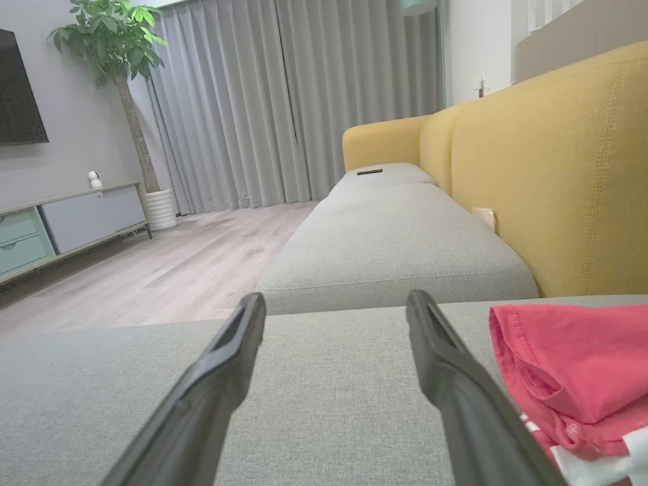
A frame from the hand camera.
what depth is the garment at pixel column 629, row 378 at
0.19 m
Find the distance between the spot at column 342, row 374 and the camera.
0.32 m
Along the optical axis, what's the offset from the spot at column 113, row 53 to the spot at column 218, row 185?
1.04 m
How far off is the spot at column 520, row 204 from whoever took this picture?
0.75 m
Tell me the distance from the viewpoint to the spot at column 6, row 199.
2.26 m
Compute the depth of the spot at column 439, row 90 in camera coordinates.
3.47 m
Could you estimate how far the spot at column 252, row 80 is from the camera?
3.69 m
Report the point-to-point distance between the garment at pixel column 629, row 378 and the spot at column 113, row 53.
3.76 m
